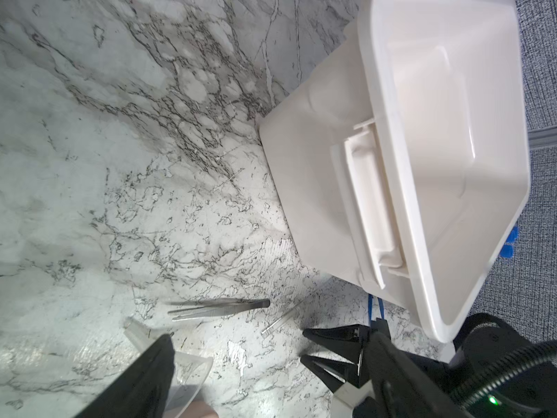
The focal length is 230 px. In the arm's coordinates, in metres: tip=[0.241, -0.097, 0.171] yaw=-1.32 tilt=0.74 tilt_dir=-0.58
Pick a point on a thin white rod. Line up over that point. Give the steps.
Thin white rod: pixel (282, 320)
Going straight down, the gripper lands at: (173, 270)
Gap right in the image ≈ 0.133 m
Gap up in the image ≈ -0.077 m
Image right, in the arm's axes = (cos(yaw), sin(yaw)) = (cos(-1.32), sin(-1.32)) = (0.248, -0.969)
Image up, in the arm's axes = (-sin(yaw), cos(yaw)) = (0.969, 0.248)
Move = gap right × image right + gap up × image up = 0.133 × (0.248, -0.969) + (-0.077) × (0.969, 0.248) = (-0.042, -0.148) m
Target = tip + move = (0.241, -0.097) + (-0.042, -0.148) = (0.199, -0.245) m
Distance to move = √((-0.042)² + (-0.148)²) = 0.154 m
Lined up before the move (within 0.02 m)? 0.154 ≥ 0.02, so no
